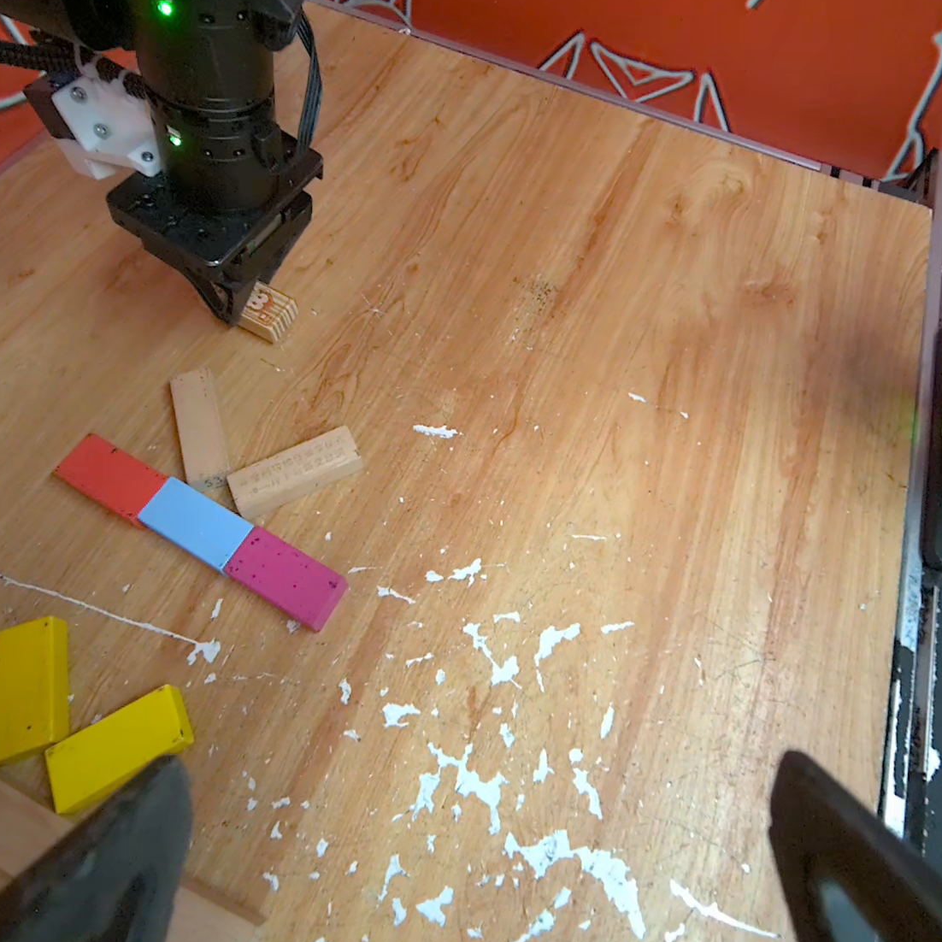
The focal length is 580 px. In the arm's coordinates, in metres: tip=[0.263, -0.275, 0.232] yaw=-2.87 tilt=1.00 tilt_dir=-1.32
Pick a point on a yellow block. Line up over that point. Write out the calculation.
Yellow block: at (97, 760)
Where the gripper would land: (465, 805)
Offset right in the picture ≈ -0.174 m
Offset up in the picture ≈ 0.017 m
Picture right, in the arm's axes = (cos(yaw), sin(yaw)) = (cos(-2.87), sin(-2.87)) = (-0.963, -0.268)
Picture up, in the arm's axes = (-sin(yaw), cos(yaw)) = (0.268, -0.963)
Move = offset right × picture right + offset up × picture up = -0.174 × (-0.963, -0.268) + 0.017 × (0.268, -0.963) = (0.172, 0.030) m
Target = tip + move = (0.263, -0.275) + (0.172, 0.030) = (0.435, -0.245) m
Distance to move = √(0.172² + 0.030²) = 0.175 m
Lined up to begin with (within 0.02 m)? 0.175 ≥ 0.02, so no
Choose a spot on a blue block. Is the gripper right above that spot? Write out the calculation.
Blue block: at (194, 521)
Where the gripper would land: (465, 805)
Offset right in the picture ≈ -0.154 m
Offset up in the picture ≈ 0.130 m
Picture right, in the arm's axes = (cos(yaw), sin(yaw)) = (cos(-2.87), sin(-2.87)) = (-0.963, -0.268)
Picture up, in the arm's axes = (-sin(yaw), cos(yaw)) = (0.268, -0.963)
Move = offset right × picture right + offset up × picture up = -0.154 × (-0.963, -0.268) + 0.130 × (0.268, -0.963) = (0.183, -0.084) m
Target = tip + move = (0.263, -0.275) + (0.183, -0.084) = (0.446, -0.359) m
Distance to move = √(0.183² + (-0.084)²) = 0.201 m
Lined up (within 0.02 m)? 0.201 ≥ 0.02, so no
